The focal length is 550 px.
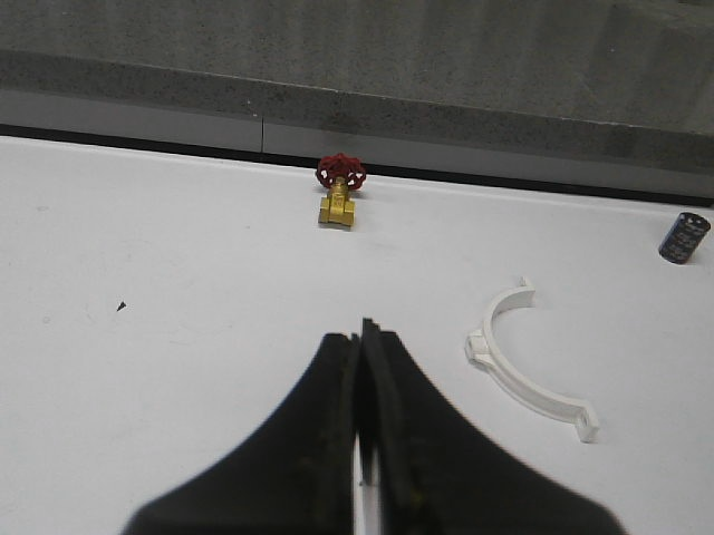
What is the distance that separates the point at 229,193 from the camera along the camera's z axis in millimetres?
560

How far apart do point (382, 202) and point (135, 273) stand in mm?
256

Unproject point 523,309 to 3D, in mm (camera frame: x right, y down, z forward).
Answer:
(146, 59, 483)

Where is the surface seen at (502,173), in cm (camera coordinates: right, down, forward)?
(16.6, -8.0, 62.9)

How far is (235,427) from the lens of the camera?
35.9 cm

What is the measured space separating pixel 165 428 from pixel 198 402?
25 millimetres

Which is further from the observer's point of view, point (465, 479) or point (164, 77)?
point (164, 77)

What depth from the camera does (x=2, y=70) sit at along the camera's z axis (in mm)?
539

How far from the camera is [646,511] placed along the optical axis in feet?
1.154

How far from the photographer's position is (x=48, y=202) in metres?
0.510

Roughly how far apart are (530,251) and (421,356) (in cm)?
19.1

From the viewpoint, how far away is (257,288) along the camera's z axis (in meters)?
0.461

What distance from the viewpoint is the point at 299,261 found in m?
0.494

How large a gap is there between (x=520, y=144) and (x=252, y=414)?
404 mm

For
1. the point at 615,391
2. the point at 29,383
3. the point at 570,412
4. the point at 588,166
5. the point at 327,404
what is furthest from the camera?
the point at 588,166

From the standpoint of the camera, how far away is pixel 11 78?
1.792ft

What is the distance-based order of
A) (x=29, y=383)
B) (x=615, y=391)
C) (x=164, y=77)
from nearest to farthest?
1. (x=29, y=383)
2. (x=615, y=391)
3. (x=164, y=77)

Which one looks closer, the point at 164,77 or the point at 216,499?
the point at 216,499

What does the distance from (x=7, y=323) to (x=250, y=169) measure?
0.278 metres

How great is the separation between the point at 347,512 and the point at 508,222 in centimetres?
54.5

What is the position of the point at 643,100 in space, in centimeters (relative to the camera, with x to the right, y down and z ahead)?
(32.7, -16.3, 63.2)

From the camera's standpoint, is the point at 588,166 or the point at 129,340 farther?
the point at 588,166

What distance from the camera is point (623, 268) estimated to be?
545mm
